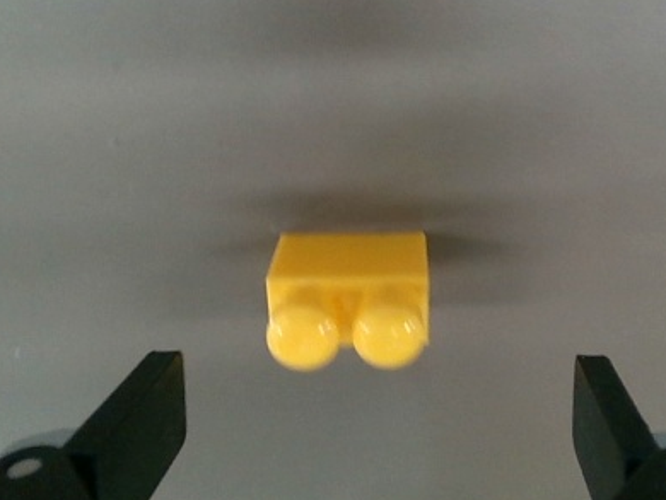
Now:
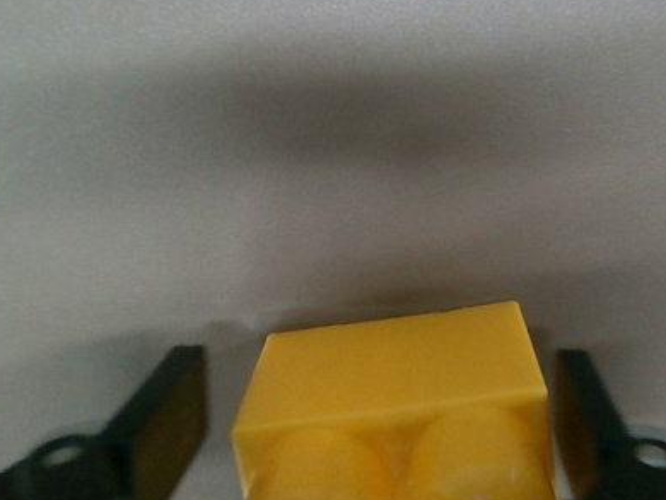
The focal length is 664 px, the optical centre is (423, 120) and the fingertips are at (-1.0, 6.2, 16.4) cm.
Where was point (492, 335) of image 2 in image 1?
[406, 247]
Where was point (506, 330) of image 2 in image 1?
[414, 245]
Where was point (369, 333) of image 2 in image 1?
[338, 241]
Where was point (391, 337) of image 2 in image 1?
[351, 244]
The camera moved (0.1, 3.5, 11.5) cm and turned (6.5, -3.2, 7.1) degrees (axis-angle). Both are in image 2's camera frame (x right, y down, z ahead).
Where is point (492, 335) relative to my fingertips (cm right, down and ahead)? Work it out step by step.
In image 1: (406, 247)
Lens distortion: small
Corrected for the turn = (406, 247) rotated by (-6.5, 3.2, -7.1) degrees = (464, 326)
Shift in x = 464 - 492 = -28 px
Pixels from centre = 464 - 423 = 41 px
Depth = (focal length · move right - pixels from centre · move ahead) / shift = (664 · 0.1 - 41 · 11.5) / (-28) = (66.4 - 471.5) / (-28) = -405.1 / (-28) = 14.5 cm
Right of the camera = (x - centre x) · depth / focal length = (492 - 423) · 14.5 / 664 = 1.5 cm
Down from the camera = (y - centre y) · depth / focal length = (335 - 120) · 14.5 / 664 = 4.7 cm
From the fingertips = (right, down, depth) - fingertips = (1.5, 4.7, 14.5) - (-1.0, 6.2, 16.4) = (2.5, -1.5, -1.9) cm
If I closed now, would that point be between the fingertips? maybe
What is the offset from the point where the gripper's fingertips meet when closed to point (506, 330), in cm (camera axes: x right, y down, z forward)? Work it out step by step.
In image 1: (414, 245)
Lens distortion: small
Corrected for the turn = (414, 245) rotated by (-6.5, 3.2, -7.1) degrees = (472, 323)
Shift in x = 472 - 506 = -34 px
Pixels from centre = 472 - 423 = 49 px
Depth = (focal length · move right - pixels from centre · move ahead) / shift = (664 · 0.1 - 49 · 11.5) / (-34) = (66.4 - 563.5) / (-34) = -497.1 / (-34) = 14.6 cm
Right of the camera = (x - centre x) · depth / focal length = (506 - 423) · 14.6 / 664 = 1.8 cm
Down from the camera = (y - centre y) · depth / focal length = (330 - 120) · 14.6 / 664 = 4.6 cm
From the fingertips = (right, down, depth) - fingertips = (1.8, 4.6, 14.6) - (-1.0, 6.2, 16.4) = (2.8, -1.6, -1.8) cm
If I closed now, would that point be between the fingertips? maybe
